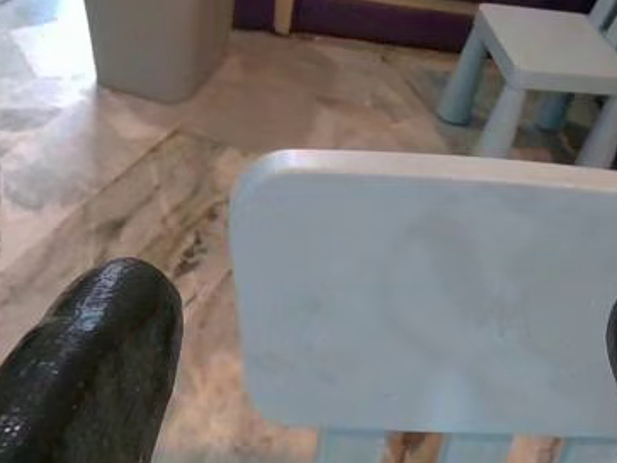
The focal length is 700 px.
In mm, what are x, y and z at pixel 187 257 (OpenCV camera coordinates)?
(-200, 46, 1159)

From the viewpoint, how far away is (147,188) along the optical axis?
1.272m

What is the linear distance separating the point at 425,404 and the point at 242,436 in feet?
1.862

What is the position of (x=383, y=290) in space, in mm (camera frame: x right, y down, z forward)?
(41, 33, 377)

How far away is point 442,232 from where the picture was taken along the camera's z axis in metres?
0.358

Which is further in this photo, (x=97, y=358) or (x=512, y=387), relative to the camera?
(x=512, y=387)

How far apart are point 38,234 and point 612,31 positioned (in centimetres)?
114.4

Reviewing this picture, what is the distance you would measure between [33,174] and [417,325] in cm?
104.3

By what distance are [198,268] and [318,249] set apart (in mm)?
808

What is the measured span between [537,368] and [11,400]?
0.392m

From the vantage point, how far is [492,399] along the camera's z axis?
427 millimetres

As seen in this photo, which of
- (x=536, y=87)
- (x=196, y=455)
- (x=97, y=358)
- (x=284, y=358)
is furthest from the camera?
(x=536, y=87)

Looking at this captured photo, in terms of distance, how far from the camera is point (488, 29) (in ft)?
4.442

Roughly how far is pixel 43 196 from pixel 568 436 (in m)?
1.021

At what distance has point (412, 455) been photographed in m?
0.940

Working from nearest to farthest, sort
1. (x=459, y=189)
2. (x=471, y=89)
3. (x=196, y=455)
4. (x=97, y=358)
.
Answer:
(x=97, y=358) → (x=459, y=189) → (x=196, y=455) → (x=471, y=89)

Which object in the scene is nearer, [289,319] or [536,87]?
[289,319]

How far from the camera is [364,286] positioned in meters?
0.375

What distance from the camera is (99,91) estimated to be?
147.3 centimetres

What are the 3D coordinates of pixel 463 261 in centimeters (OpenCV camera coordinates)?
(8.4, 1.7, 36.7)

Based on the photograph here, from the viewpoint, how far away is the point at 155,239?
1183mm

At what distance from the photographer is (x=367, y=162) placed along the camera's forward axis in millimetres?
348

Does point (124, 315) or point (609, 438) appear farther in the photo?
point (609, 438)
